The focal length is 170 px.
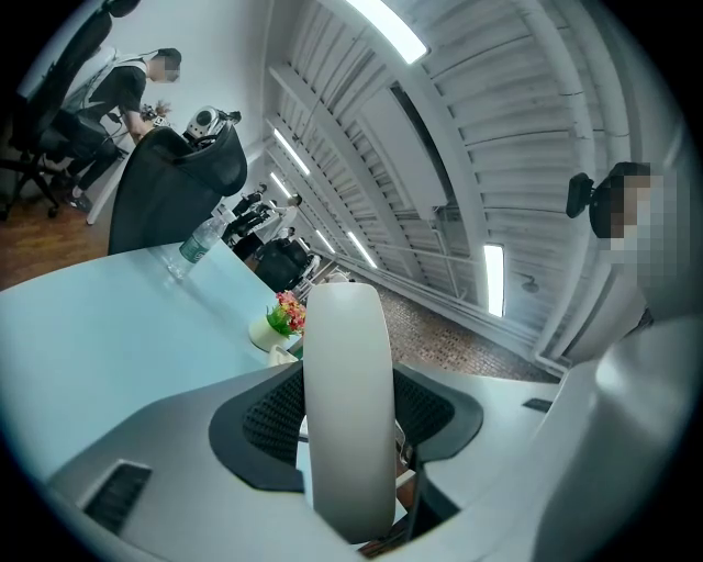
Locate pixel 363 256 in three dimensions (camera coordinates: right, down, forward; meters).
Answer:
(0.368, -0.682, 4.984)

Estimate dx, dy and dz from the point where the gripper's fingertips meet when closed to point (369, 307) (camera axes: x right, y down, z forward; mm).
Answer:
(5, -33, 5)

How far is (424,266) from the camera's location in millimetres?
3618

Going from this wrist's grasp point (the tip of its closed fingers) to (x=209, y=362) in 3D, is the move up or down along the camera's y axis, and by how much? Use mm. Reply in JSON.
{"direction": "down", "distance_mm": 114}

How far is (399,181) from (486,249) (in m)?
1.379

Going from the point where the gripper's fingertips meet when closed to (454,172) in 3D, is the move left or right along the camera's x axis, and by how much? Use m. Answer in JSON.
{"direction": "right", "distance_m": 1.043}

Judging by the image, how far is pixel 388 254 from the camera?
439.0 cm

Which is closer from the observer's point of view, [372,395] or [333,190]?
[372,395]

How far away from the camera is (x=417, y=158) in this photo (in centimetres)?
149.7

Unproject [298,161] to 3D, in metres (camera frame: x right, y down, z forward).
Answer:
(-1.138, -2.535, 3.065)

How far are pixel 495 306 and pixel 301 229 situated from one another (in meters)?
5.078

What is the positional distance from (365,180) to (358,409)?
319.8 centimetres

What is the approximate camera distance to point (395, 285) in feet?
14.188

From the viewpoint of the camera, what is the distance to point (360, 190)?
2.828m

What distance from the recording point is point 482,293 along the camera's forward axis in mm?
2233

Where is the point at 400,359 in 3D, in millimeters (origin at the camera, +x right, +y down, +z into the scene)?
(1003, 1644, 3092)

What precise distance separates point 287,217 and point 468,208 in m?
2.485

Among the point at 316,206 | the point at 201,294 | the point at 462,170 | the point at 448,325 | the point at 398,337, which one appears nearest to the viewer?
the point at 201,294

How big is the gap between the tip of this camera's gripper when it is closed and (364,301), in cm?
3.8

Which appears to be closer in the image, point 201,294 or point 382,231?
point 201,294

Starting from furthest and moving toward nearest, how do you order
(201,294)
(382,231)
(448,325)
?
(382,231) → (448,325) → (201,294)

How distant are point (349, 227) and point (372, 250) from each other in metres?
0.974

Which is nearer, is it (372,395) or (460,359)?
(372,395)

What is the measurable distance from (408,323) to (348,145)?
3752 millimetres

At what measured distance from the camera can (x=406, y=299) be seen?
4.073 m

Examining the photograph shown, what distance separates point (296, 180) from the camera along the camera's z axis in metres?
4.475

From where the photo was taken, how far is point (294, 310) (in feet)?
1.504
